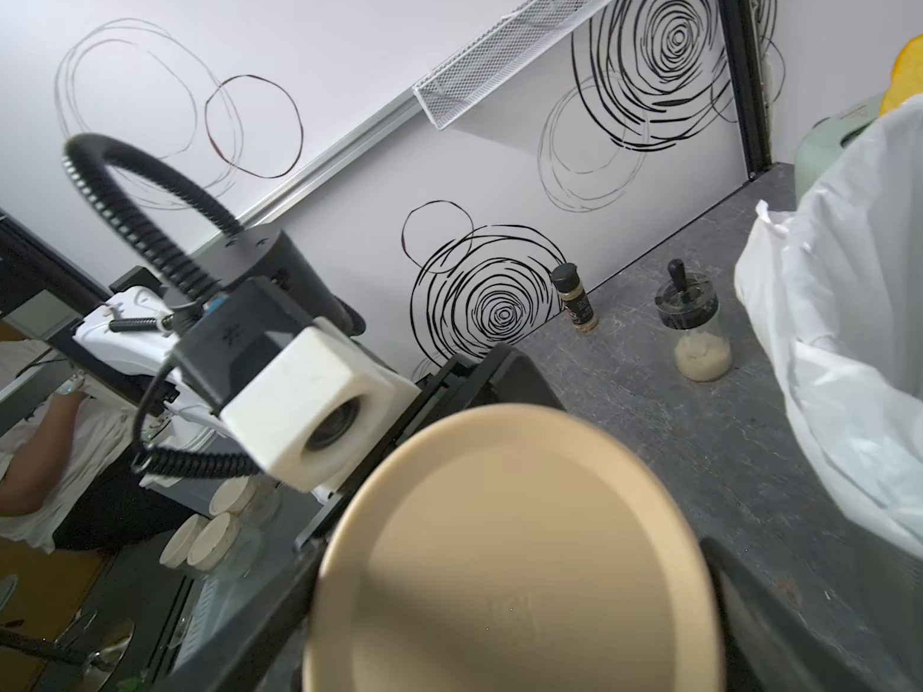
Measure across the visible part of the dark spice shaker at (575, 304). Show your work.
Actual size ≈ 11.2 cm
Edge pixels: (559, 265), (586, 331)
Size in pixels = √((586 − 559)² + (331 − 265)²) = 71 px
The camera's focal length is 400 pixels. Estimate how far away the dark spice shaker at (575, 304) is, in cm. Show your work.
Depth = focal length × actual size / size in pixels = 400 × 11.2 / 71 = 63.1 cm
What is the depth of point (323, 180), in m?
0.566
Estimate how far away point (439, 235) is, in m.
0.675
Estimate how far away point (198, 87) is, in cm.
50.8
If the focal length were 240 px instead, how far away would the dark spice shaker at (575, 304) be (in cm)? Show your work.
Depth = focal length × actual size / size in pixels = 240 × 11.2 / 71 = 37.9 cm
